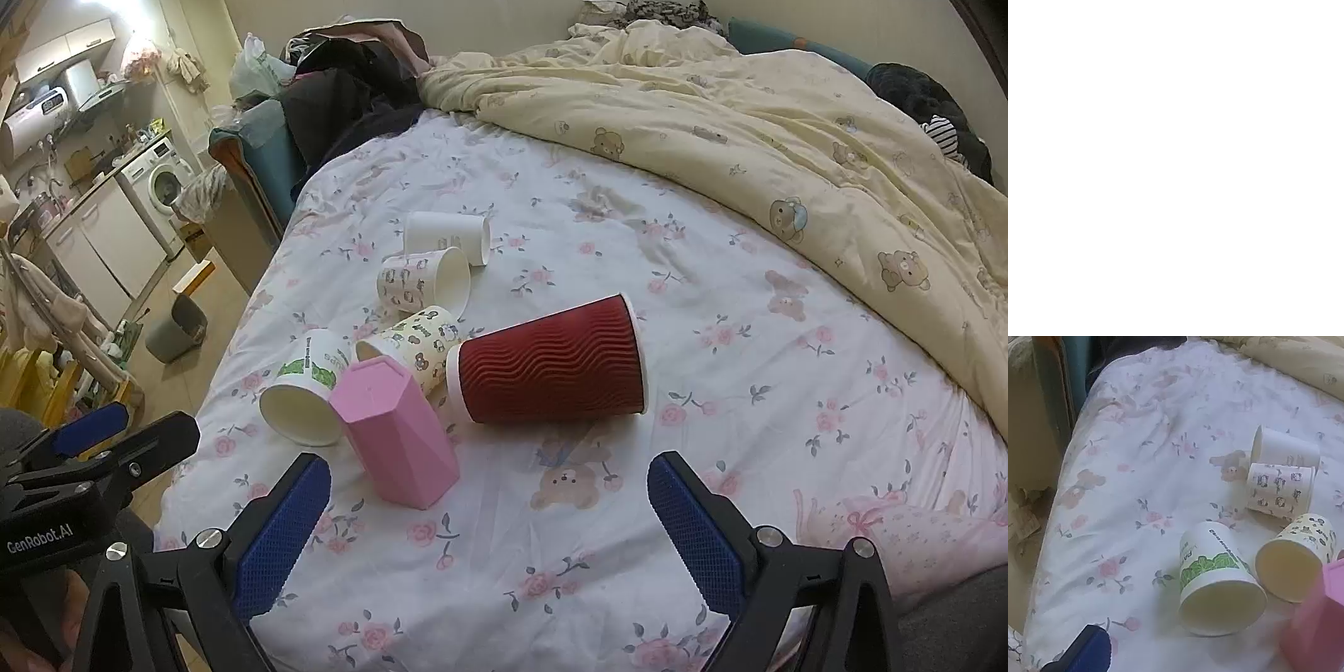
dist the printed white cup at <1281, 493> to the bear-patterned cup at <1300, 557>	9.2 centimeters
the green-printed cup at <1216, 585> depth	21.8 centimeters
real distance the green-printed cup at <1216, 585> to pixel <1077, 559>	15.0 centimeters
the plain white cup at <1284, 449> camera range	36.9 centimeters
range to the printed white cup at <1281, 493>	32.3 centimeters
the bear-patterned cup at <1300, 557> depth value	25.2 centimeters
